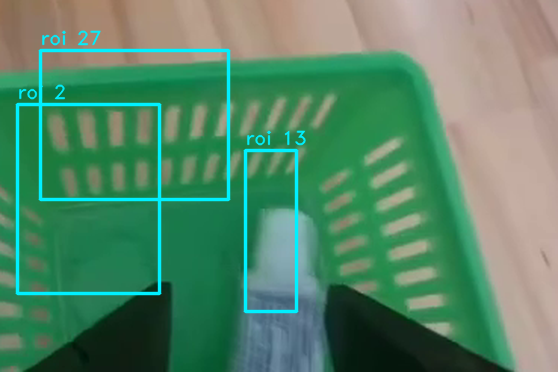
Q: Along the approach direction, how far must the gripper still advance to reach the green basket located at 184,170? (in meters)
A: About 0.04 m, forward only.
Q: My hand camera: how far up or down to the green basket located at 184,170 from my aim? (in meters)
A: Should be 0.02 m up.
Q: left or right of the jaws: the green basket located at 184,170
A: Left, that's it.
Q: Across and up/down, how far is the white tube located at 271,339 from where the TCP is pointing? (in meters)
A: Needs 0.01 m right and 0.02 m down to point at the white tube located at 271,339.
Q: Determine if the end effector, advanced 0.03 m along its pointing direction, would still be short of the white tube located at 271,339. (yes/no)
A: No
